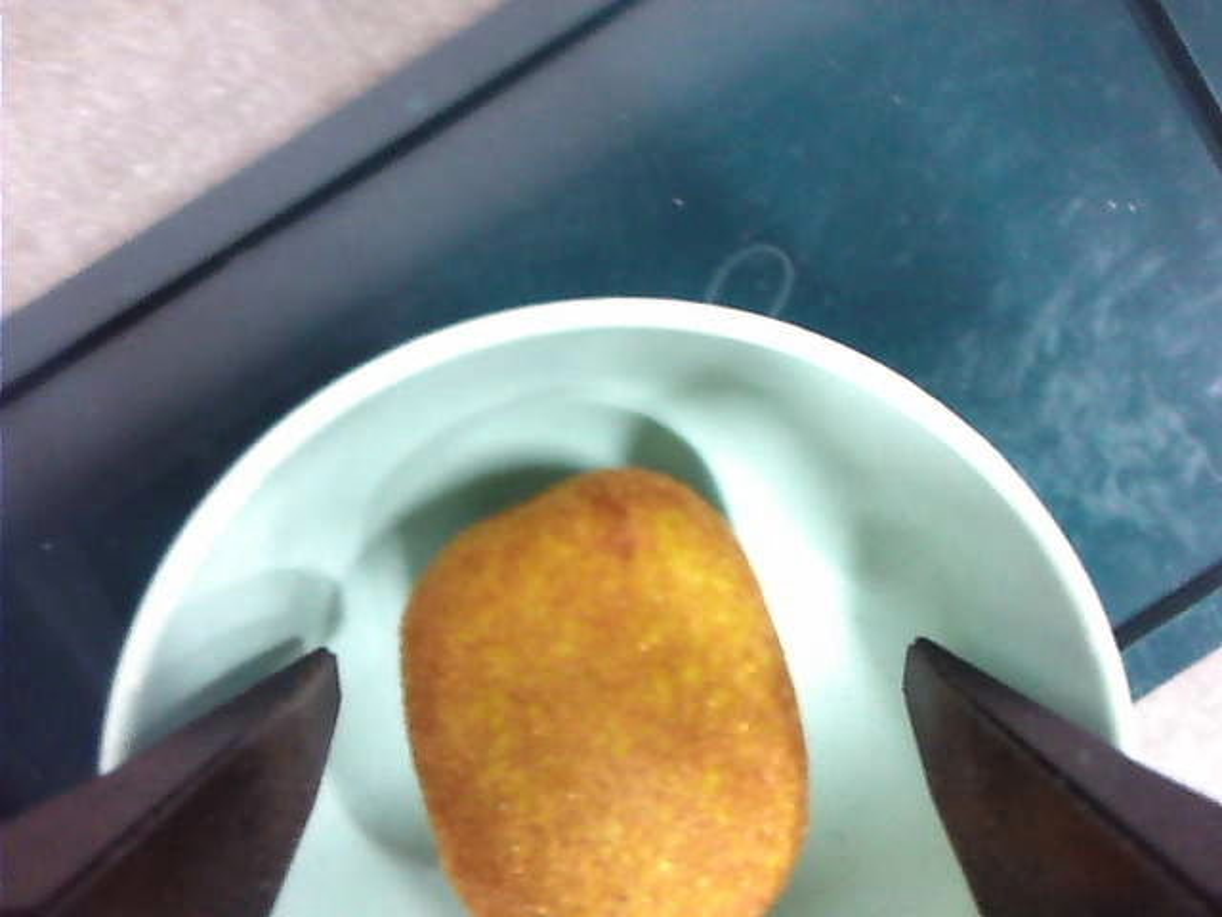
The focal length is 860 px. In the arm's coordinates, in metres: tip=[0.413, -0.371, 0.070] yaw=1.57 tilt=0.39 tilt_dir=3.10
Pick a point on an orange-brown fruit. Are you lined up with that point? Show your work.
Orange-brown fruit: pixel (602, 709)
Going straight down, the gripper lands at: (632, 667)
Gap right in the image: about -0.004 m
Gap up in the image: about -0.002 m
Image right, in the arm's axes = (cos(yaw), sin(yaw)) = (cos(1.57), sin(1.57)) = (0.001, 1.000)
Image up, in the arm's axes = (-sin(yaw), cos(yaw)) = (-1.000, 0.001)
Move = gap right * image right + gap up * image up = -0.004 * (0.001, 1.000) + (-0.002) * (-1.000, 0.001) = (0.002, -0.004) m
New position = tip + move = (0.413, -0.371) + (0.002, -0.004) = (0.415, -0.375) m
Length of the move = sqrt(0.002^2 + (-0.004)^2) = 0.004 m
Lined up (within 0.02 m)? 0.004 < 0.02, so yes
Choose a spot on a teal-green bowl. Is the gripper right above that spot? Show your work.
Teal-green bowl: pixel (917, 518)
Going straight down, the gripper lands at: (632, 667)
Gap right in the image: about 0.041 m
Gap up in the image: about 0.021 m
Image right, in the arm's axes = (cos(yaw), sin(yaw)) = (cos(1.57), sin(1.57)) = (0.001, 1.000)
Image up, in the arm's axes = (-sin(yaw), cos(yaw)) = (-1.000, 0.001)
Move = gap right * image right + gap up * image up = 0.041 * (0.001, 1.000) + 0.021 * (-1.000, 0.001) = (-0.021, 0.041) m
New position = tip + move = (0.413, -0.371) + (-0.021, 0.041) = (0.392, -0.330) m
Length of the move = sqrt((-0.021)^2 + 0.041^2) = 0.046 m
Lined up (within 0.02 m)? 0.046 >= 0.02, so no
